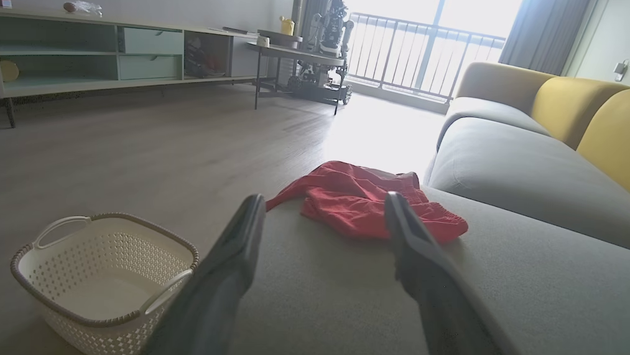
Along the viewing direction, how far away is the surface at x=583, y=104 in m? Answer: 1.43 meters
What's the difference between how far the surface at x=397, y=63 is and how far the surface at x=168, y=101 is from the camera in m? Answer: 1.33 meters
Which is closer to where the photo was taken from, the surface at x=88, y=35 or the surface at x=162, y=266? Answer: the surface at x=162, y=266
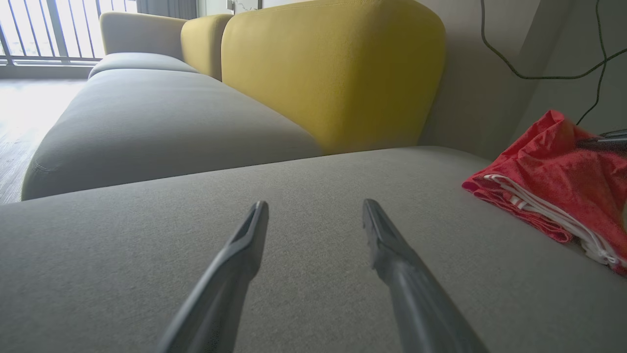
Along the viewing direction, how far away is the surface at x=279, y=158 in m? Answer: 0.53 meters
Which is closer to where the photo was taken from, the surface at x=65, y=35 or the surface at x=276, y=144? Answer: the surface at x=276, y=144
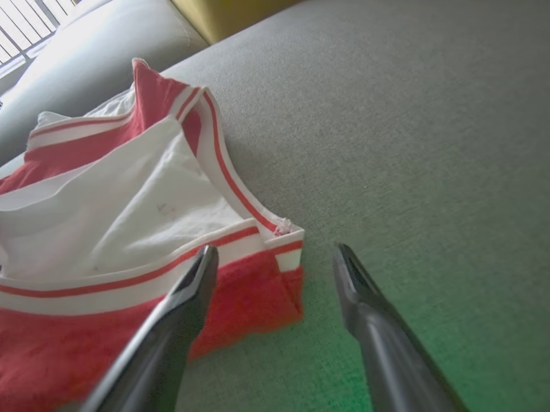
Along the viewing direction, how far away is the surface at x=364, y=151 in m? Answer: 0.16 meters
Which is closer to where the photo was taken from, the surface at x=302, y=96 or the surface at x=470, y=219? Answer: the surface at x=470, y=219
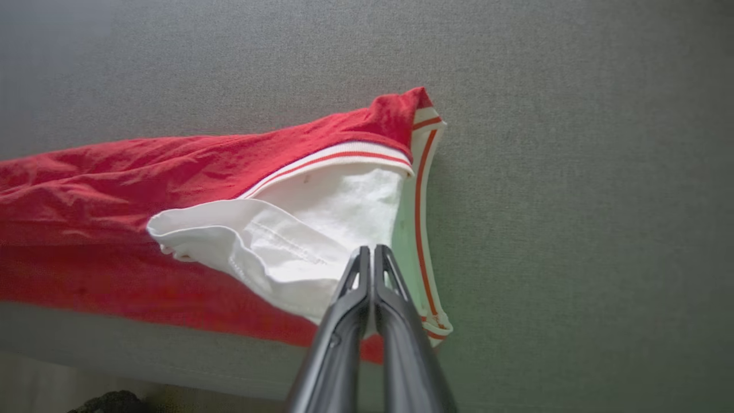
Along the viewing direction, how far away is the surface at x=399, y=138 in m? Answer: 0.17 meters
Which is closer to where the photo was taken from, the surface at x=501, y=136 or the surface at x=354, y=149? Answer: the surface at x=354, y=149
